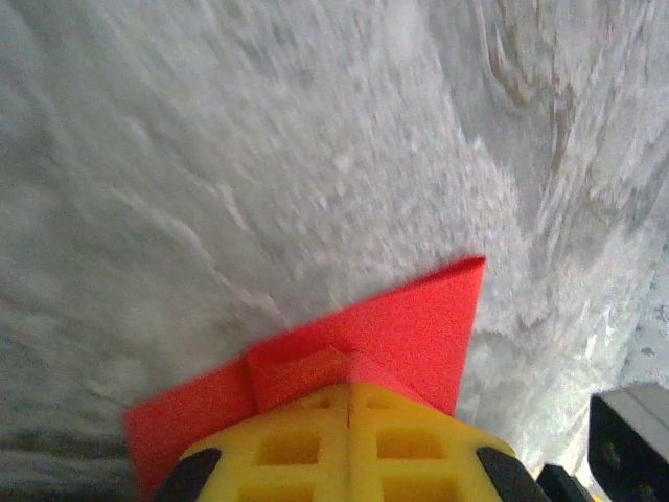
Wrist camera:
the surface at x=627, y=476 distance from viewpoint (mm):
139
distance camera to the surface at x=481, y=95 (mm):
99
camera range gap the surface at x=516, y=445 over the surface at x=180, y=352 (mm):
166
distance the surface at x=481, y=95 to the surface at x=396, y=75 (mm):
33
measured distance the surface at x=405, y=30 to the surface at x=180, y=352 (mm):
68
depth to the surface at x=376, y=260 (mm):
89
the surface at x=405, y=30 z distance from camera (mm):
75
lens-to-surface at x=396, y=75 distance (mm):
77
